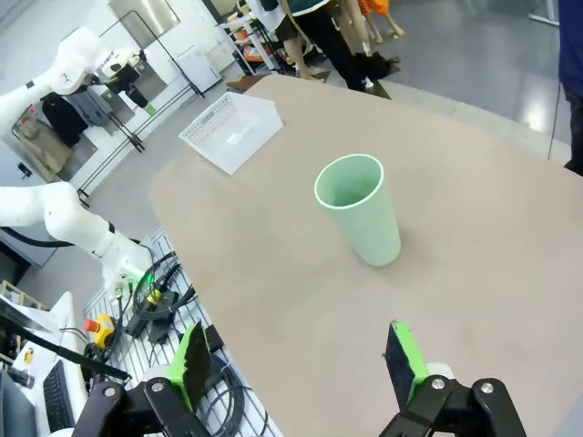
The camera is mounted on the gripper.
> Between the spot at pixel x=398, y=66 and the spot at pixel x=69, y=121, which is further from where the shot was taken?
The spot at pixel x=69, y=121.
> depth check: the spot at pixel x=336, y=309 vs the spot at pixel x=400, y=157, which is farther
The spot at pixel x=400, y=157.
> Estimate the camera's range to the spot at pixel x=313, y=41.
Around 6.1 ft.
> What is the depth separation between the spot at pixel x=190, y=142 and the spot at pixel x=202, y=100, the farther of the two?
Around 8.7 ft.
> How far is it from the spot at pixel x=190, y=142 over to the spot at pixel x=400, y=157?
Around 2.0 ft.
